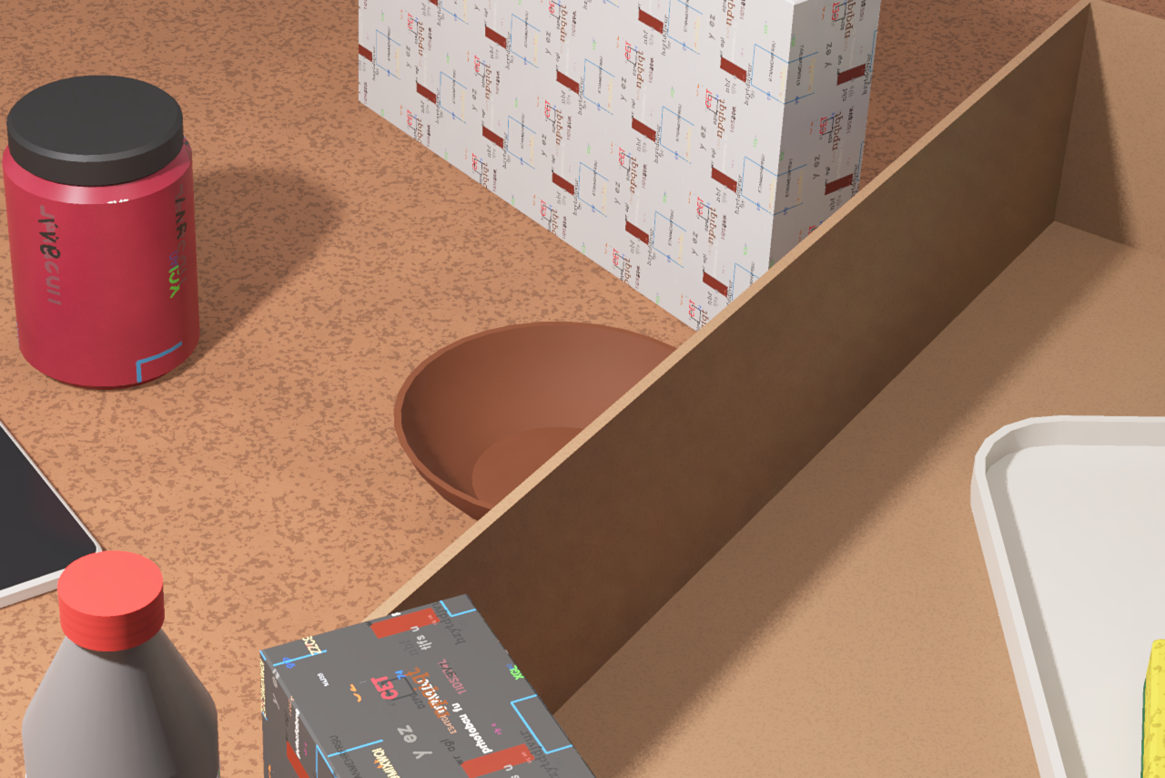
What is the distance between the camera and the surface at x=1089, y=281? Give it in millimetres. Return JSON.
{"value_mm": 1265}
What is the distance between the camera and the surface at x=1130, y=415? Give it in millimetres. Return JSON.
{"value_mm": 1176}
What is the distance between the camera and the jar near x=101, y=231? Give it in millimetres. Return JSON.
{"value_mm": 1112}
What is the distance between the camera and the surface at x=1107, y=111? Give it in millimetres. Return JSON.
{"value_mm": 1265}
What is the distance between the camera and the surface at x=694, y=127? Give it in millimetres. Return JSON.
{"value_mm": 1171}
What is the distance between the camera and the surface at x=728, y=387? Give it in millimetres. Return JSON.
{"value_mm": 1035}
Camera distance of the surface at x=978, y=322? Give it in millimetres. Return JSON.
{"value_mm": 1232}
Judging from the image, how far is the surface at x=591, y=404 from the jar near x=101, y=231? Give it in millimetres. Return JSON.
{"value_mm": 217}
